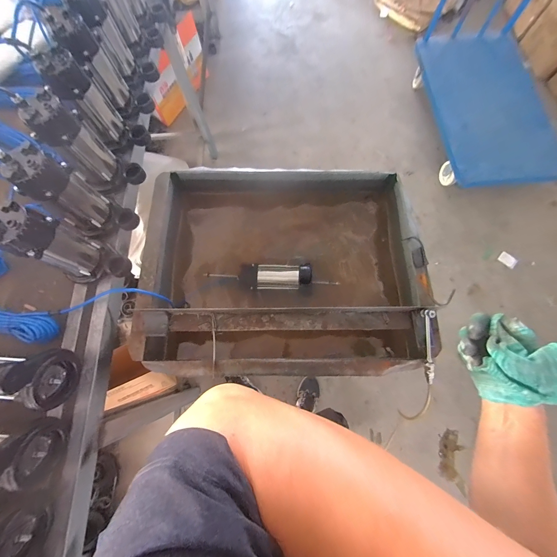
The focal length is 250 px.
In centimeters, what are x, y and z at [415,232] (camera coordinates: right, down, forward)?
(38.1, -12.8, 70.5)

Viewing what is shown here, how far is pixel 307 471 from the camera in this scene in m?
0.14

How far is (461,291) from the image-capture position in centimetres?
141.6

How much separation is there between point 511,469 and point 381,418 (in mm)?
1013

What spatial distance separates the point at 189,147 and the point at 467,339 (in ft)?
5.49

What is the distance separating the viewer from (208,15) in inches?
70.30

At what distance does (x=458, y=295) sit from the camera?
1422mm

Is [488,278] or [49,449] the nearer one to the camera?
[49,449]

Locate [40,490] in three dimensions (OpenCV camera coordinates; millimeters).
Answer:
(-486, 433, 518)

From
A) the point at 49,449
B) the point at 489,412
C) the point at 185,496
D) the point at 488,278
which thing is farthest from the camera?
the point at 488,278

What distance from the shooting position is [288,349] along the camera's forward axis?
2.747 ft

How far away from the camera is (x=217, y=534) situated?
0.12 metres

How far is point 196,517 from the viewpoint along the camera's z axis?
122mm

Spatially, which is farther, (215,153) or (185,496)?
(215,153)

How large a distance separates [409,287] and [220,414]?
2.187 feet

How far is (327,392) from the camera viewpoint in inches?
54.17

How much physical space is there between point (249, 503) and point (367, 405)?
134.6 cm

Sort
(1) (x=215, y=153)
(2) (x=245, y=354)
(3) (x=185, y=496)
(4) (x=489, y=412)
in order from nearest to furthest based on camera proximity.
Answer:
(3) (x=185, y=496)
(4) (x=489, y=412)
(2) (x=245, y=354)
(1) (x=215, y=153)

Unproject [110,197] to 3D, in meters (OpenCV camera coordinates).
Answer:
(-0.476, -0.228, 0.718)

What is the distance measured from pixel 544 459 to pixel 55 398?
2.804ft

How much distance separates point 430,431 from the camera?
123.3 centimetres

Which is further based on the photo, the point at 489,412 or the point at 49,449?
the point at 49,449

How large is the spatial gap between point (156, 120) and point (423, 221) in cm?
185.0
